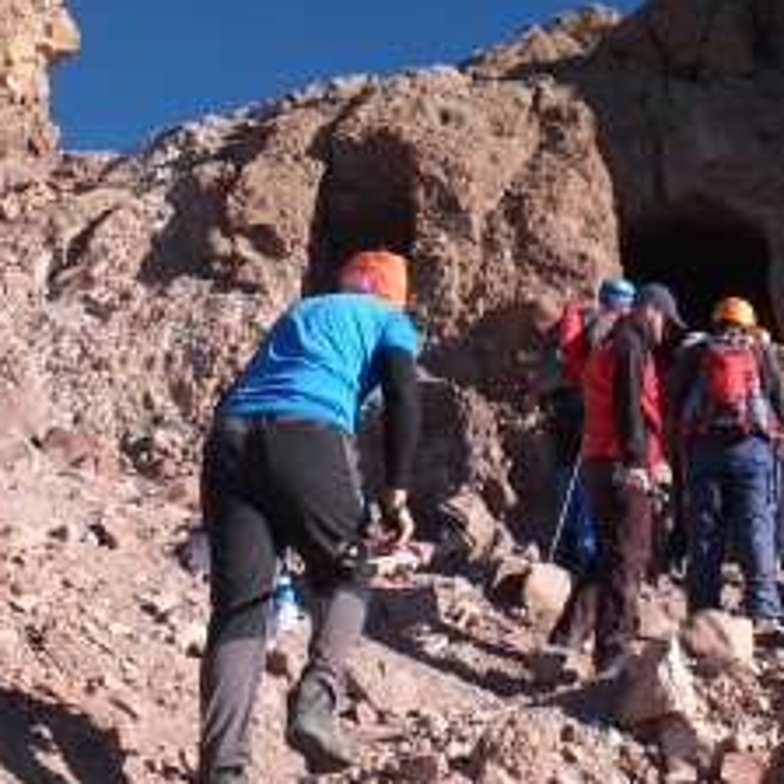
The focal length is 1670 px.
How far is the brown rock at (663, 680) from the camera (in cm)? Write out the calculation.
Edge pixels: (657, 639), (657, 722)
Actual span ≈ 28.4 cm
Span in pixels = 722 − 639 = 83 px
Depth = focal length × actual span ÷ span in pixels = 1670 × 28.4 ÷ 83 = 571.4 cm
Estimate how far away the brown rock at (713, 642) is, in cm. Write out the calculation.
Edge pixels: (680, 637), (754, 637)
Actual span ≈ 27.6 cm
Span in pixels = 754 − 680 = 74 px
Depth = focal length × actual span ÷ span in pixels = 1670 × 27.6 ÷ 74 = 622.9 cm
